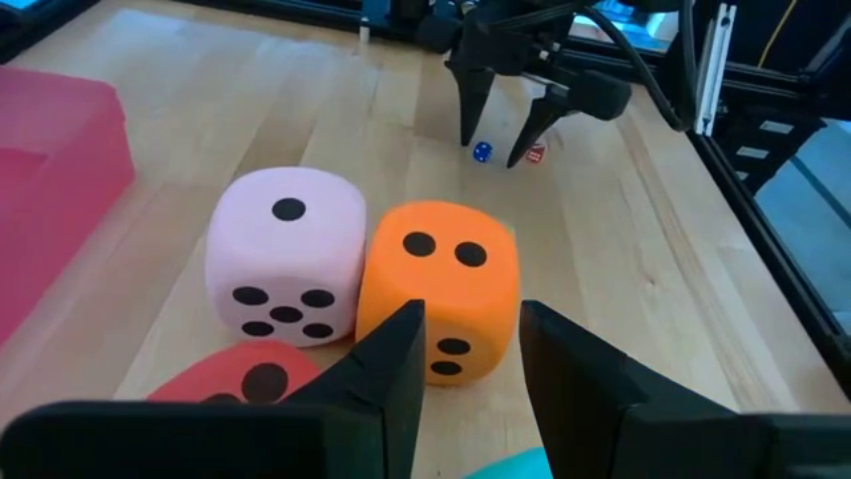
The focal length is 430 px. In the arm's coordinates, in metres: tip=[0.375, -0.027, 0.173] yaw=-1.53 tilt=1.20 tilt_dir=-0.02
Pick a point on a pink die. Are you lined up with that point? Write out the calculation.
Pink die: at (286, 256)
Going straight down, the gripper lands: below the picture
Error right in the picture ≈ -0.071 m
Error up in the picture ≈ 0.086 m
Picture right, in the arm's axes = (cos(yaw), sin(yaw)) = (cos(-1.53), sin(-1.53)) = (0.041, -0.999)
Picture up, in the arm's axes = (-sin(yaw), cos(yaw)) = (0.999, 0.041)
Move = error right * picture right + error up * picture up = -0.071 * (0.041, -0.999) + 0.086 * (0.999, 0.041) = (0.083, 0.074) m
Goal = tip + move = (0.375, -0.027) + (0.083, 0.074) = (0.458, 0.047) m
Distance to move = sqrt(0.083^2 + 0.074^2) = 0.111 m
Lined up (within 0.02 m)? 0.111 >= 0.02, so no
